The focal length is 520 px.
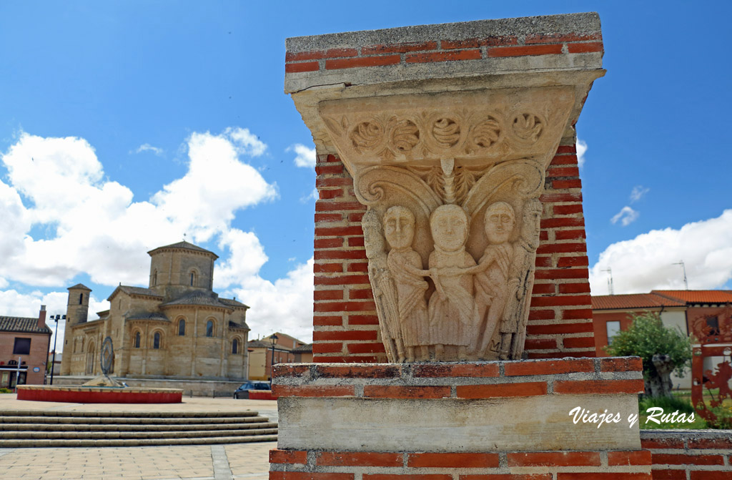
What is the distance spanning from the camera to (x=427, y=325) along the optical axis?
9.67 feet

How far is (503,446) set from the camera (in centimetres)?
217

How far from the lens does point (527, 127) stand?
2873 mm

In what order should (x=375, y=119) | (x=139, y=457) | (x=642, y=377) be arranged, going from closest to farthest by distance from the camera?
(x=642, y=377), (x=375, y=119), (x=139, y=457)

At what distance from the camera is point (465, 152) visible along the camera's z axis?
294cm

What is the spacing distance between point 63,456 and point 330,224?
8004 millimetres

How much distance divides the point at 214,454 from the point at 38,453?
9.83 feet

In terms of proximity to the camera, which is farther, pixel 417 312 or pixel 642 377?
pixel 417 312

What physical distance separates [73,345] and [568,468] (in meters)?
55.1

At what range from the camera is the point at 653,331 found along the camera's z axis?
23.5 metres

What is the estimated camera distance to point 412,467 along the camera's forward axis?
2.17 m

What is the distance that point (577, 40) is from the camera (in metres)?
2.81

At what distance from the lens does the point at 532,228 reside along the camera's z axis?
116 inches

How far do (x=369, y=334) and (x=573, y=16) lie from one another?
2.24m

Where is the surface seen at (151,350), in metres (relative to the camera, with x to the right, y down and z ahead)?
(-16.43, 8.50, 39.59)

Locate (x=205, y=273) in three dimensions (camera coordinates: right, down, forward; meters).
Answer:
(-14.26, 2.99, 45.84)

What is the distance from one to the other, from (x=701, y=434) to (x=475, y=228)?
165 cm

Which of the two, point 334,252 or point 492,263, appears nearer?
point 492,263

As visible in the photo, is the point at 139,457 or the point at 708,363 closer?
the point at 139,457

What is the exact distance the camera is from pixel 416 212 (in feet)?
10.0

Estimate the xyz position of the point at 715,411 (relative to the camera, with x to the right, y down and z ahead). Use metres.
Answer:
(6.69, 3.29, 9.89)

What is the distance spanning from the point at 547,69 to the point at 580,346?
169 centimetres

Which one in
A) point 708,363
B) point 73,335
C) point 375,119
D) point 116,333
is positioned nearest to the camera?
point 375,119
